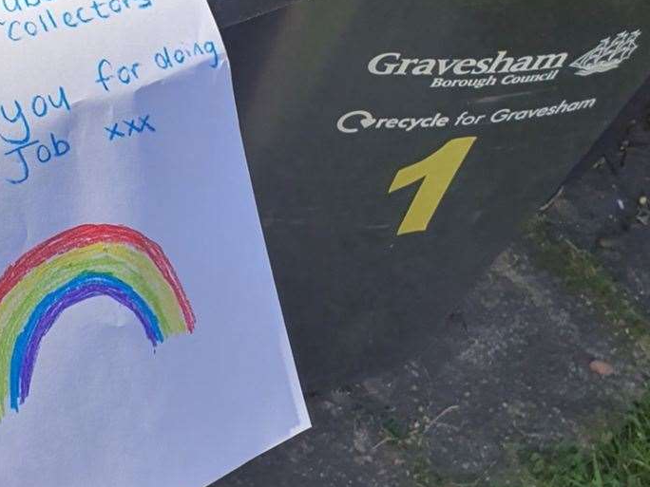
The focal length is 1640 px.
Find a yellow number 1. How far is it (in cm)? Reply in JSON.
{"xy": [430, 181], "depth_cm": 97.6}
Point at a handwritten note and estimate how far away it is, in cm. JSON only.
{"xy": [38, 250], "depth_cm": 75.0}
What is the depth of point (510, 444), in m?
1.185
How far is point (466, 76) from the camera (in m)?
0.886
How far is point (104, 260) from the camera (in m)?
0.777
